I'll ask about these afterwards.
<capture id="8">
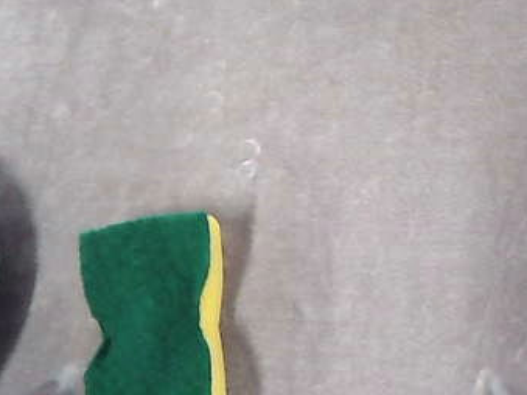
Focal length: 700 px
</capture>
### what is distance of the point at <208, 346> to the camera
Estimated at 29.5 centimetres.

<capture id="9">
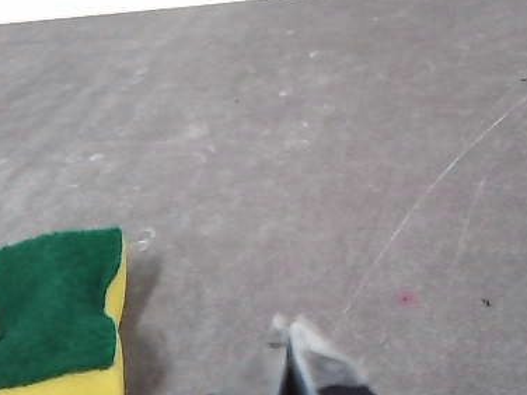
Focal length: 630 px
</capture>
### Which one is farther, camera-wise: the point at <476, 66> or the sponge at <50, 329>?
I think the point at <476, 66>.

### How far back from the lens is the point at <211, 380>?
27.7 centimetres, roughly.

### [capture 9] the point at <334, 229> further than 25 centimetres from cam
Yes

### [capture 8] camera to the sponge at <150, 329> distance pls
Somewhere near 30.3 centimetres.

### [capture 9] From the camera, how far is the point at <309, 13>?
68.8 centimetres, roughly.

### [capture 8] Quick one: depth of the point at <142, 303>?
Looks like 30.9 centimetres.

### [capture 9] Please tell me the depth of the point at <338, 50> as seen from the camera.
Looks like 58.2 centimetres.

